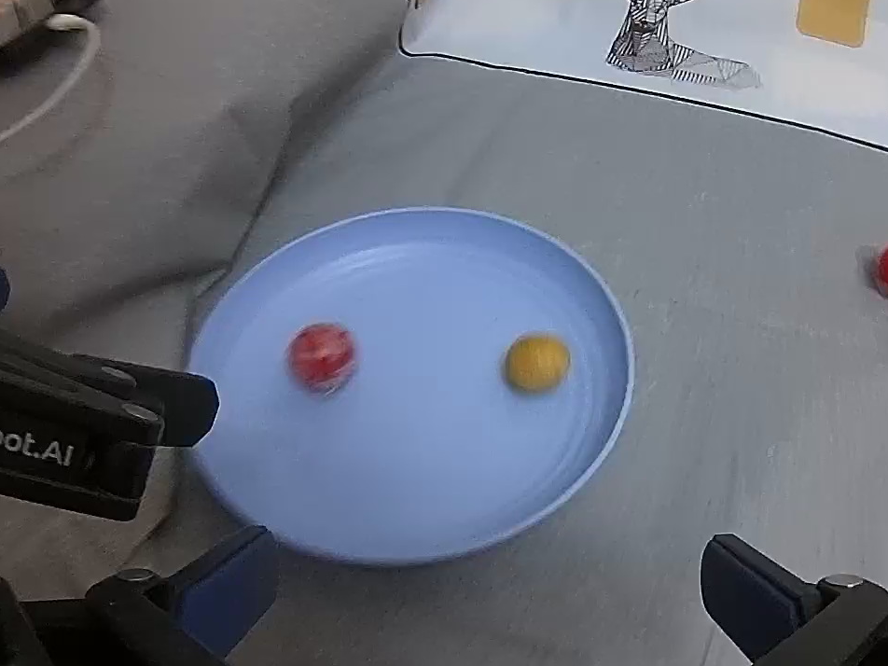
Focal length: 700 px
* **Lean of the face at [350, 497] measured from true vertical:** 83 degrees
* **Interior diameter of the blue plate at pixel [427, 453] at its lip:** 19cm
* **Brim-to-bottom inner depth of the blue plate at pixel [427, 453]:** 2cm
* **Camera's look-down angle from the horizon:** 48 degrees
